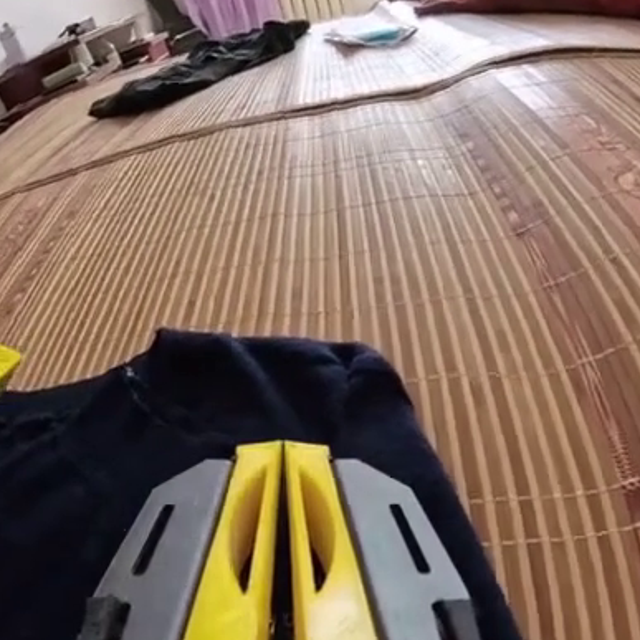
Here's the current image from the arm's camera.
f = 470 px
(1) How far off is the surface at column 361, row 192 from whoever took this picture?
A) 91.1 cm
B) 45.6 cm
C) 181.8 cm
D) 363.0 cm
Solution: B
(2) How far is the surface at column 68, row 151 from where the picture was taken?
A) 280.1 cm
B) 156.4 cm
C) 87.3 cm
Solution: C
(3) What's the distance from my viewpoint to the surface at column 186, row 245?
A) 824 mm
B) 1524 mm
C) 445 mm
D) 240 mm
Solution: C
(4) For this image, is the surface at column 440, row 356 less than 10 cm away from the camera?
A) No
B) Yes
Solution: A
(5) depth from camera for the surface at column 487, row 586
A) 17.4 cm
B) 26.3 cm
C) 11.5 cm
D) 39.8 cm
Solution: A
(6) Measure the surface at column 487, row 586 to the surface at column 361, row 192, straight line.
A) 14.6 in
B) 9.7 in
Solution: A
